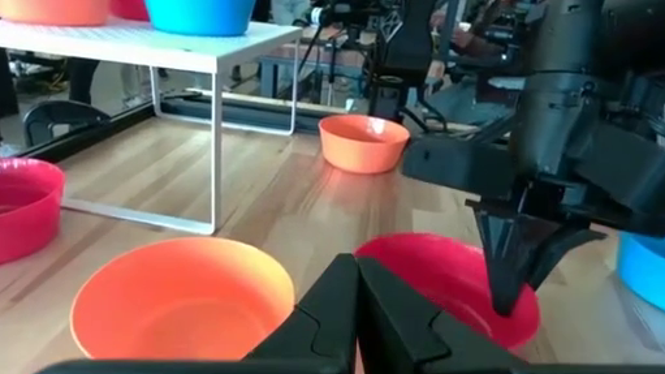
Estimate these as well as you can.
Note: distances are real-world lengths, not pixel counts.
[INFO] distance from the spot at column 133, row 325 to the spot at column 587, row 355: 12.2 in
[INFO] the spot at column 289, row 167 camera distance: 21.6 in
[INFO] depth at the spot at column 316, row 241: 15.5 in
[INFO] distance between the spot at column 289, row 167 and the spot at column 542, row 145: 13.8 in
